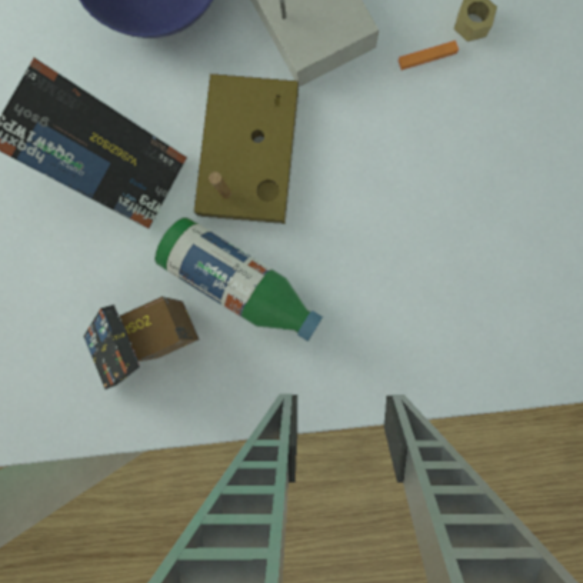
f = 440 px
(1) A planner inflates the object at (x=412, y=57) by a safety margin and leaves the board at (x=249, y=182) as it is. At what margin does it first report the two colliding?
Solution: 117 mm
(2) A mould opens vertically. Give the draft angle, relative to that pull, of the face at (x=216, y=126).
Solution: 90°
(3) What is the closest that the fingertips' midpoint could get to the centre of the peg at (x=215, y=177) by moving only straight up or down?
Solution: 204 mm
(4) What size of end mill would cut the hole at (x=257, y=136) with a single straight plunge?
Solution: 15 mm
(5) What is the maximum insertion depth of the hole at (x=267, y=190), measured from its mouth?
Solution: 8 mm
